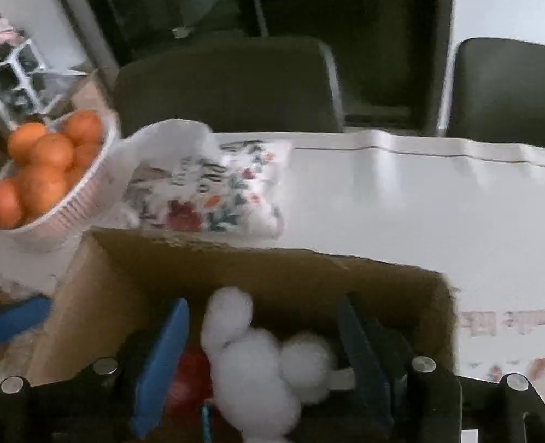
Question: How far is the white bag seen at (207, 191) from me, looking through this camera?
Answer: 13.7 inches

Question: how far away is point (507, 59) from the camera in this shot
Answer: 14.5 inches

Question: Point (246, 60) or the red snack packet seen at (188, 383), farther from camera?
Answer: Point (246, 60)

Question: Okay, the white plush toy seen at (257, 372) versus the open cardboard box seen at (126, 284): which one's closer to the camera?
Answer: The white plush toy

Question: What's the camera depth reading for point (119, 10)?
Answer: 47.0 inches

